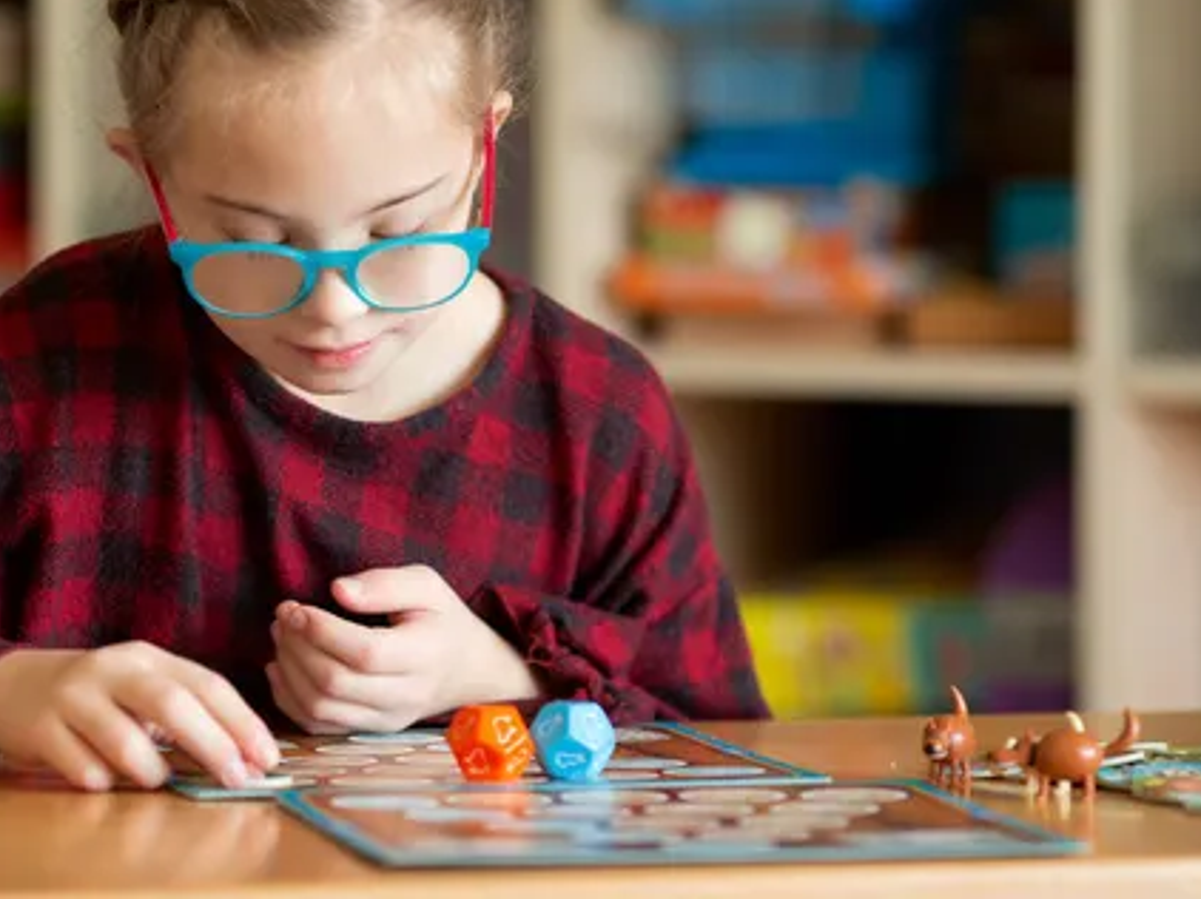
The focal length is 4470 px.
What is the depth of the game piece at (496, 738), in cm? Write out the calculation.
Edges: (447, 742), (533, 742)
True size ≈ 2.6 cm
Apparent size = 533 - 447 = 86 px
Depth = focal length · true size / apparent size = 4470 · 2.6 / 86 = 135.1 cm
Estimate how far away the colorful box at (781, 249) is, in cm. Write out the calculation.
Edges: (608, 273), (918, 273)
True size ≈ 18.2 cm
Apparent size = 918 - 608 = 310 px
Depth = focal length · true size / apparent size = 4470 · 18.2 / 310 = 262.4 cm
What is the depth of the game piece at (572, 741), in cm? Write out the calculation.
Edges: (532, 740), (616, 740)
True size ≈ 2.6 cm
Apparent size = 616 - 532 = 84 px
Depth = focal length · true size / apparent size = 4470 · 2.6 / 84 = 138.4 cm
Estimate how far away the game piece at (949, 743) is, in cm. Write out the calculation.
Edges: (958, 686), (939, 784)
True size ≈ 3.1 cm
Apparent size = √((958 - 939)² + (784 - 686)²) = 100 px
Depth = focal length · true size / apparent size = 4470 · 3.1 / 100 = 138.6 cm
